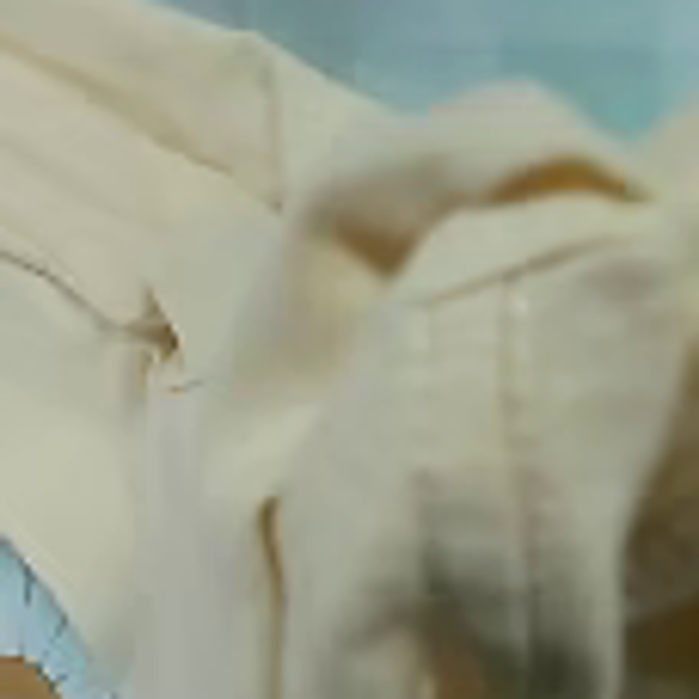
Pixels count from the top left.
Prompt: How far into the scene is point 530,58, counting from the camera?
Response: Around 351 mm

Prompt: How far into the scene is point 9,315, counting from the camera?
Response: Around 423 mm

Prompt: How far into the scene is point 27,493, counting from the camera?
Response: Around 425 mm

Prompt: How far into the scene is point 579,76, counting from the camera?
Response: Around 347 mm

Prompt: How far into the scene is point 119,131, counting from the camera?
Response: Around 400 mm

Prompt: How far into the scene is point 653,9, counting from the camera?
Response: Around 338 mm

